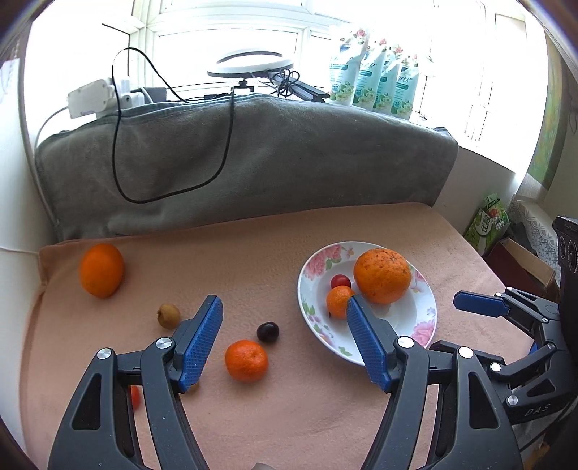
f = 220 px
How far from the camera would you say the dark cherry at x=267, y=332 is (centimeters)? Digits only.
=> 20.8
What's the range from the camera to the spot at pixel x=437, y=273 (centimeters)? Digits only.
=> 30.3
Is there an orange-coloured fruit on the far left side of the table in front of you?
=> Yes, a round orange fruit sits on the far left side of the table.
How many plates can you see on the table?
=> You can see one plate on the table.
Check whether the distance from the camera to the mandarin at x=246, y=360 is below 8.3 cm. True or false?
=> false
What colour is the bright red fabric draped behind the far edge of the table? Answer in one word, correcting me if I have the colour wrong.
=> Grey
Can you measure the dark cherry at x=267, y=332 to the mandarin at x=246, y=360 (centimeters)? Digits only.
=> 4.3
